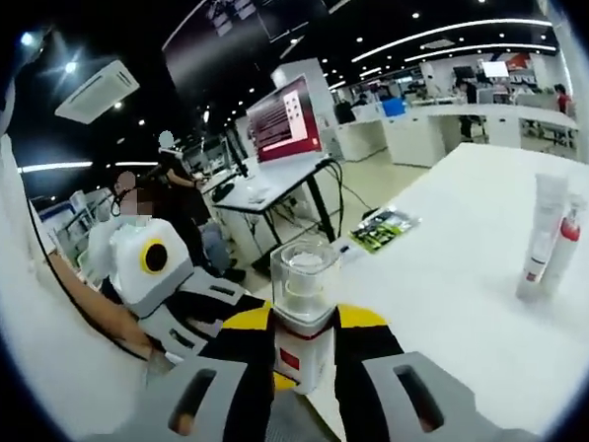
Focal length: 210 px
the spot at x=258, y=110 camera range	66 cm
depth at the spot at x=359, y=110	302 cm
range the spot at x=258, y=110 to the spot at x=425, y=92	577 cm
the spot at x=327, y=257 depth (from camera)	9 cm
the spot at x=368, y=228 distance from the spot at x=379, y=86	555 cm
